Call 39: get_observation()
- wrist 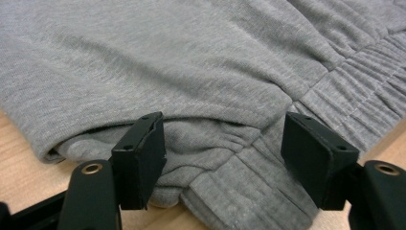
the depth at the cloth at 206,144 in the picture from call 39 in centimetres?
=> 9.6 cm
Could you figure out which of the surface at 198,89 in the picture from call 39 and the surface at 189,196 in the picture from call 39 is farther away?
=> the surface at 198,89 in the picture from call 39
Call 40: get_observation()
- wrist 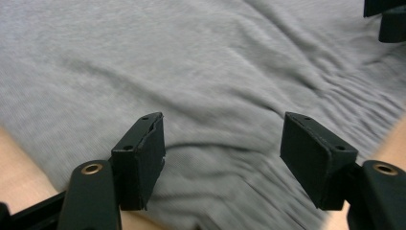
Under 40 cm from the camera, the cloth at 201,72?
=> yes
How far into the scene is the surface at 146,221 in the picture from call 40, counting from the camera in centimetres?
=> 8.9 cm
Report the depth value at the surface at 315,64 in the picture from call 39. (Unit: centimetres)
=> 13.6 cm
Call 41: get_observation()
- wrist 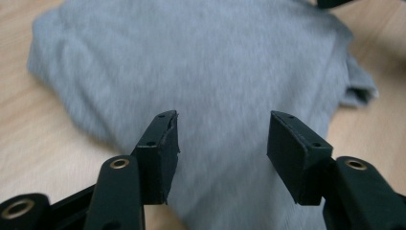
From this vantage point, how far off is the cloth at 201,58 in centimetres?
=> 17.2 cm
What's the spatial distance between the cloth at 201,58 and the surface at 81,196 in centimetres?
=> 13.5 cm
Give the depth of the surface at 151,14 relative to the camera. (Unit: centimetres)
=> 18.7 cm
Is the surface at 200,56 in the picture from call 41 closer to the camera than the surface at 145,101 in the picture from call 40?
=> no
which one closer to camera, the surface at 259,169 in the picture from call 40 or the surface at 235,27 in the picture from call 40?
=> the surface at 259,169 in the picture from call 40
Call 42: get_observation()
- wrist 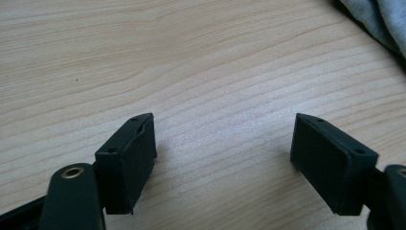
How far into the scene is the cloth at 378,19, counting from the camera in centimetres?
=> 14.5 cm
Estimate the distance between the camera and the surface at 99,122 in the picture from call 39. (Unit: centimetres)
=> 9.8 cm
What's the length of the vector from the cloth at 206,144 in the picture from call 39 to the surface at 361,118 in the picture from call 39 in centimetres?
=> 8.6 cm
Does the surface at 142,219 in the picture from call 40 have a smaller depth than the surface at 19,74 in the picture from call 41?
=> yes
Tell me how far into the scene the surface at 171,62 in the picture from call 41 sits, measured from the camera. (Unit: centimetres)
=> 16.4 cm
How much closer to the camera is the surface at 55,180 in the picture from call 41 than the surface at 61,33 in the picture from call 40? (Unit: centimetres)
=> 3.9 cm
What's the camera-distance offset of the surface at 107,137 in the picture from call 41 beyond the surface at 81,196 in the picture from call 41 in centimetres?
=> 5.8 cm
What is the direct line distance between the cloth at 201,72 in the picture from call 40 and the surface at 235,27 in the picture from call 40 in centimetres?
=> 6.9 cm
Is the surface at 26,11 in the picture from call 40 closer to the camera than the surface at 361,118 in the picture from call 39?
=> no
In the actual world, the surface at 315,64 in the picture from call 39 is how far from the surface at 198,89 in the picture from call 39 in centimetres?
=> 8.3 cm
